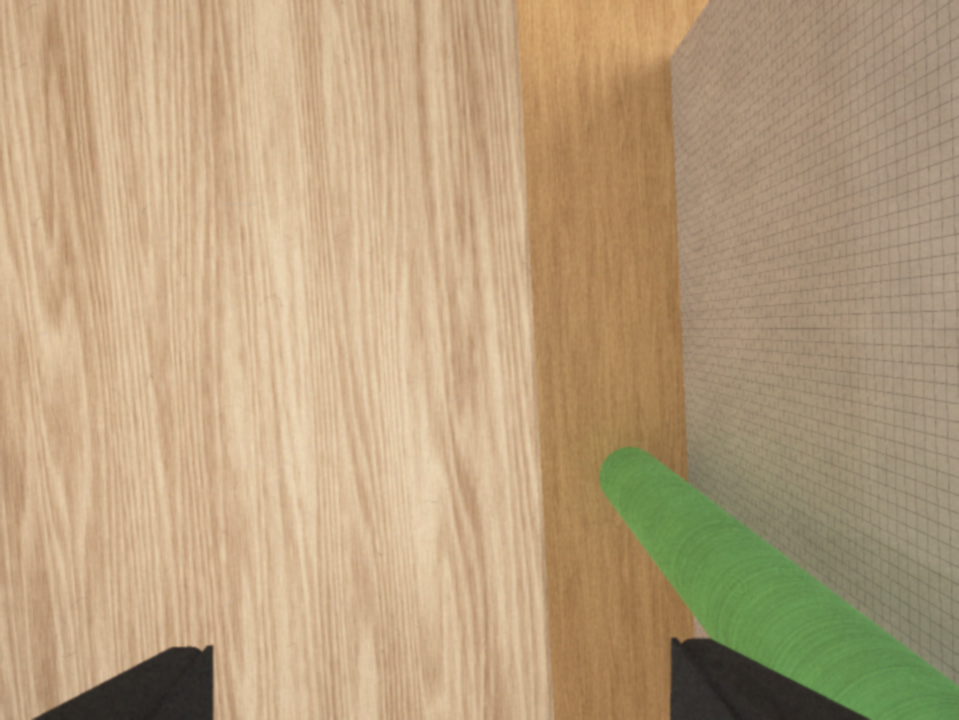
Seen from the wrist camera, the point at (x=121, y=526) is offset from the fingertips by 13.2 centimetres to the left.
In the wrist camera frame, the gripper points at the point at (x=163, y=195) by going up.
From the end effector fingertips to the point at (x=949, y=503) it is 44.7 centimetres.
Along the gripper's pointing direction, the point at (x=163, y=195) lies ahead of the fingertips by 16.2 centimetres.
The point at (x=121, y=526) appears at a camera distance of 28.7 centimetres.
